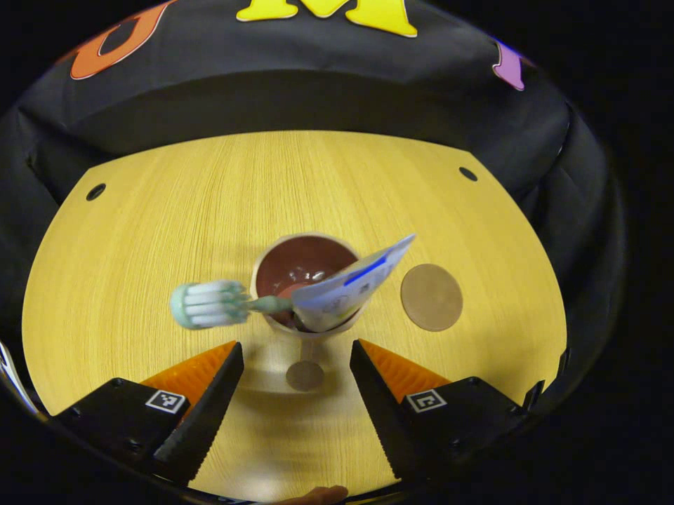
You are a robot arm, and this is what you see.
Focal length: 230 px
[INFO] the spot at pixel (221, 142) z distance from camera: 33.1 centimetres
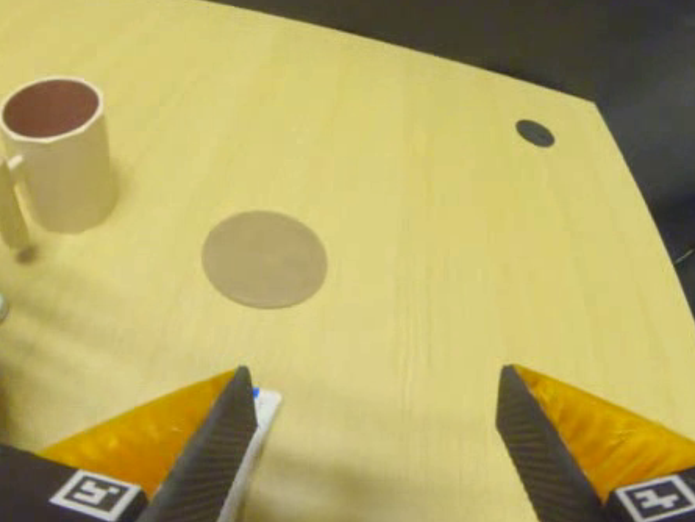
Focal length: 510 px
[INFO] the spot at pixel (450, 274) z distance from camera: 40.4 centimetres
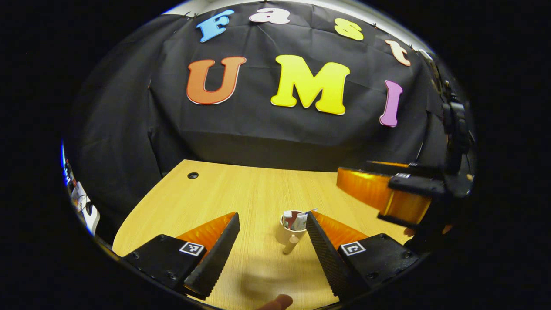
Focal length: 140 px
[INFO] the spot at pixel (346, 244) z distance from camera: 6.6 centimetres
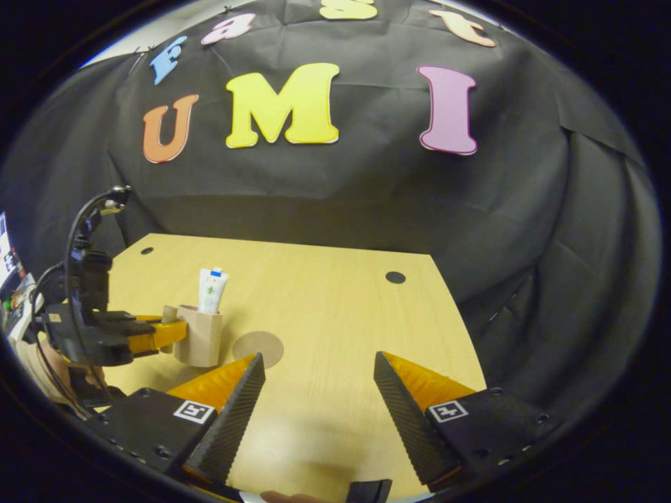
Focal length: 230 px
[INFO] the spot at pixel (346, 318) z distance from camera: 43.5 centimetres
